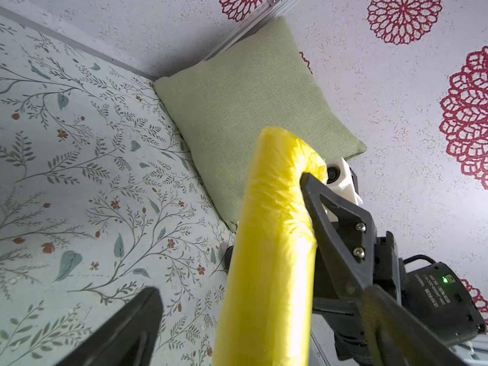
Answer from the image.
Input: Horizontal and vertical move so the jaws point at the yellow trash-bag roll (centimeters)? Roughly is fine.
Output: Right: 0 cm / up: 1 cm.
